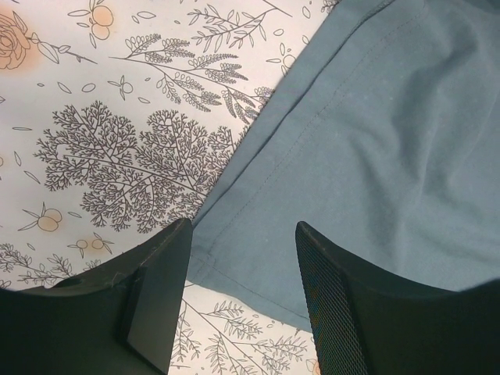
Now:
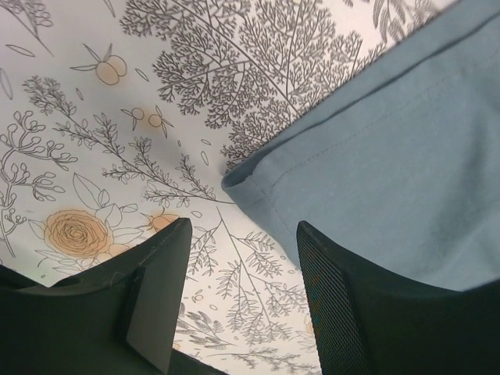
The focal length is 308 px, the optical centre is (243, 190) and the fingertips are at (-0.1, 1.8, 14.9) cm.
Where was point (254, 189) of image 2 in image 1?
[192, 260]
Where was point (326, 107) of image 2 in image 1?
[227, 176]
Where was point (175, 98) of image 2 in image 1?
[106, 221]
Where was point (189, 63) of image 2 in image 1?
[107, 193]
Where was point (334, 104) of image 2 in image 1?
[232, 172]
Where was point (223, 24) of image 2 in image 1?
[122, 158]
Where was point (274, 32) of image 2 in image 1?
[162, 149]
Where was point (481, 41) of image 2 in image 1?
[319, 91]
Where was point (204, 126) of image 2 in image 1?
[138, 234]
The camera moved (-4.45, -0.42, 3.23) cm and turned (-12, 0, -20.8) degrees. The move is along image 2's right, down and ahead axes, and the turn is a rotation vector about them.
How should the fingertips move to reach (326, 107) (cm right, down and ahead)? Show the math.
In image 1: (227, 176)
Lens distortion: small
Without the rotation = (227, 176) rotated by (12, 0, 20.8) degrees = (245, 106)
Parallax in x = 245 − 326 = -81 px
Pixels from centre = 245 − 243 = 2 px
Depth = (focal length × move right − pixels from centre × move ahead) / parallax = (308 × (-4.45) − 2 × 3.23) / (-81) = (-1370.6 − 6.46) / (-81) = -1377.06 / (-81) = 17.0 cm
Right of the camera = (x − centre x) × depth / focal length = (326 − 243) × 17.0 / 308 = 4.6 cm
Down from the camera = (y − centre y) × depth / focal length = (107 − 190) × 17.0 / 308 = -4.6 cm
From the fingertips = (right, down, depth) − fingertips = (4.6, -4.6, 17.0) − (-0.1, 1.8, 14.9) = (4.7, -6.4, 2.1) cm
Between the fingers? no
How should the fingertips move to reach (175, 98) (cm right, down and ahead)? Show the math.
In image 1: (106, 221)
Lens distortion: small
Without the rotation = (106, 221) rotated by (12, 0, 20.8) degrees = (113, 106)
Parallax in x = 113 − 175 = -62 px
Pixels from centre = 113 − 243 = -130 px
Depth = (focal length × move right − pixels from centre × move ahead) / parallax = (308 × (-4.45) − (-130) × 3.23) / (-62) = (-1370.6 − (-419.9)) / (-62) = -950.7 / (-62) = 15.3 cm
Right of the camera = (x − centre x) × depth / focal length = (175 − 243) × 15.3 / 308 = -3.4 cm
Down from the camera = (y − centre y) × depth / focal length = (98 − 190) × 15.3 / 308 = -4.6 cm
From the fingertips = (right, down, depth) − fingertips = (-3.4, -4.6, 15.3) − (-0.1, 1.8, 14.9) = (-3.3, -6.4, 0.4) cm
Between the fingers? no
